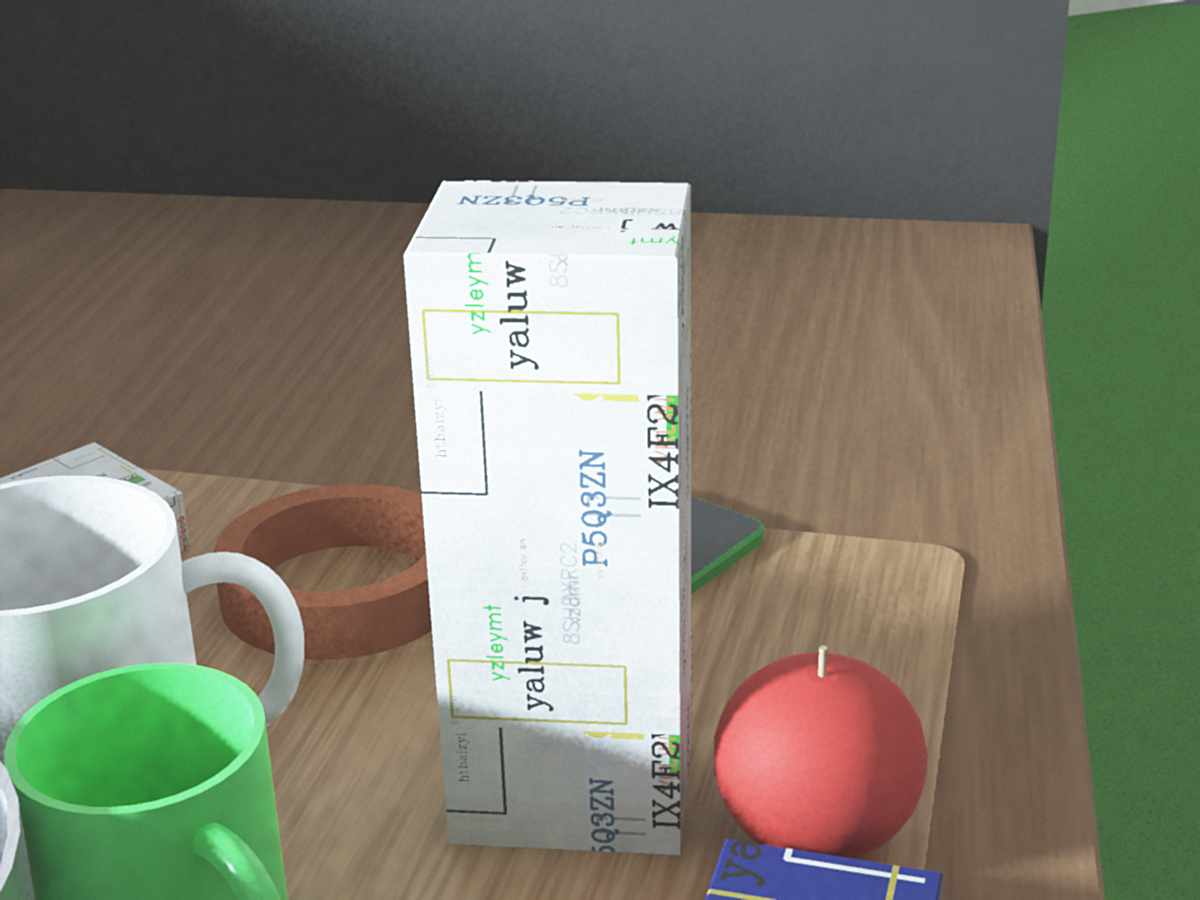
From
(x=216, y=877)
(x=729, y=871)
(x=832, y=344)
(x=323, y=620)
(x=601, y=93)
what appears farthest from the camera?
(x=601, y=93)

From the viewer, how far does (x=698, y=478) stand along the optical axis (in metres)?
0.861

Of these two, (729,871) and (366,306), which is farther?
(366,306)

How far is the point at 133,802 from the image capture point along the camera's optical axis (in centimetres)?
59.3

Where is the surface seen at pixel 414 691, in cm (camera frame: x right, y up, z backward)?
(-7.0, -9.1, -71.0)

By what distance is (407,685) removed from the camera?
0.713 meters

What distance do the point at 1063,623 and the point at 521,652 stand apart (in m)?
0.259

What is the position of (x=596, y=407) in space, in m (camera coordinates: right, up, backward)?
(-0.001, 0.012, -0.549)

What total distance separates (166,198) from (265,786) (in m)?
0.744

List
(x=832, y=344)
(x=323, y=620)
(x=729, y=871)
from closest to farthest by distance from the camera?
(x=729, y=871) → (x=323, y=620) → (x=832, y=344)

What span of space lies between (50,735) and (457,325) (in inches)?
6.82

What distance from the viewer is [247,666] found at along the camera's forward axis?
727 mm

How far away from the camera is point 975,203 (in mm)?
1141

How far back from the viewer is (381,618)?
2.387 ft

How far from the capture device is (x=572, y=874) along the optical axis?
614 mm

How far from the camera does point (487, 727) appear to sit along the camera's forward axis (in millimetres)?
605

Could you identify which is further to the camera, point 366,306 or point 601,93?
point 601,93

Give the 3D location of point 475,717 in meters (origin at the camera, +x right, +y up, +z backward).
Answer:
(-0.040, -0.086, -0.604)

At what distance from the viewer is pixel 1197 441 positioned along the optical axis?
8.703 ft

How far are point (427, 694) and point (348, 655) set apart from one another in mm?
41

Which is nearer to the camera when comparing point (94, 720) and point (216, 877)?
point (216, 877)

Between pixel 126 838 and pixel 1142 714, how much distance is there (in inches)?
68.15

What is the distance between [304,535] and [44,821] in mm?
290
